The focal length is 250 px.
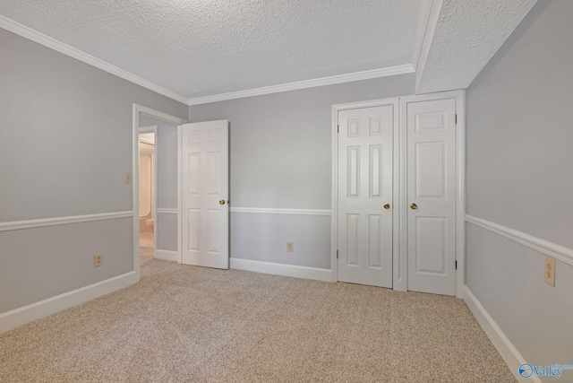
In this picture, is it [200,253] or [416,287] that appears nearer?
[416,287]

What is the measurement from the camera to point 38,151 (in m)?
2.11

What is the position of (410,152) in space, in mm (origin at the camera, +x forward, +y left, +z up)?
(2641, -1288, 400)

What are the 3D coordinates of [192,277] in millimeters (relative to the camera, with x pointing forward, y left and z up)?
(3100, 1151, -1048)

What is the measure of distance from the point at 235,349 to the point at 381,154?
7.38 feet

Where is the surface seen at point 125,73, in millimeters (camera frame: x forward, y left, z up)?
(2762, 1745, 1274)

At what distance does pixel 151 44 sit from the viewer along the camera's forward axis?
2.23 meters

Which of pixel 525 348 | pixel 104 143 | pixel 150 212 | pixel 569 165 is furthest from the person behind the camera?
pixel 150 212

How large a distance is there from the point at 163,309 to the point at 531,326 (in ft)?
8.55

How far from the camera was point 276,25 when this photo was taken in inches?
77.5

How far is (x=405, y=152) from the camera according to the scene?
265 cm

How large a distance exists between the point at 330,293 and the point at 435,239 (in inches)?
47.5

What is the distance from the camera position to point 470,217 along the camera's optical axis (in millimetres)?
2301

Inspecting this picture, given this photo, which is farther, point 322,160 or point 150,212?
point 150,212

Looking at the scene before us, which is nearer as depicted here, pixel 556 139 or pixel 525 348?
pixel 556 139

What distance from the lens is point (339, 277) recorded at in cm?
292

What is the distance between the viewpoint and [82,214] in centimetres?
242

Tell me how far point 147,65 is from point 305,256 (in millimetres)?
2709

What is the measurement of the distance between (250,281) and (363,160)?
1.89 m

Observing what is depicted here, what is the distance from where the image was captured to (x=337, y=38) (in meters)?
2.13

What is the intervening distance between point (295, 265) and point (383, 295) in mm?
1037

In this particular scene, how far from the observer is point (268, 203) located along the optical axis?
3.27m

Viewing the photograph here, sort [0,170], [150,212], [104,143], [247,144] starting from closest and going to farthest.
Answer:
1. [0,170]
2. [104,143]
3. [247,144]
4. [150,212]
